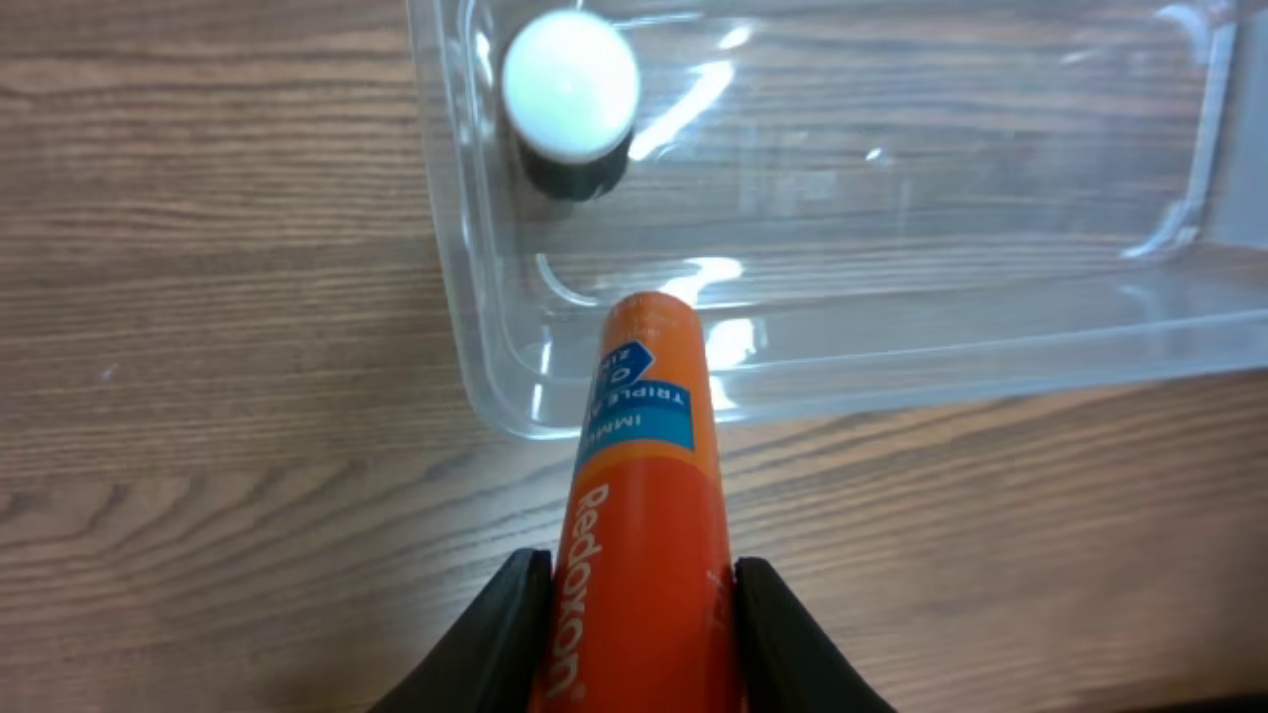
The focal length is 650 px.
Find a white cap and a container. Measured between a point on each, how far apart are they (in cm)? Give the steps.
White cap: pixel (569, 68), depth ~ 13.2 cm
Container: pixel (940, 197), depth ~ 27.0 cm
Offset across the image ~ 14.2 cm
Depth offset = 27.0 - 13.2 = 13.8 cm
Total distance = sqrt(offset across the image**2 + depth offset**2) = sqrt(14.2**2 + 13.8**2) = 19.8 cm
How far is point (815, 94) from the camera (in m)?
0.252
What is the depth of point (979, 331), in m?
0.289
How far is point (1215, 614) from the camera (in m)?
0.357
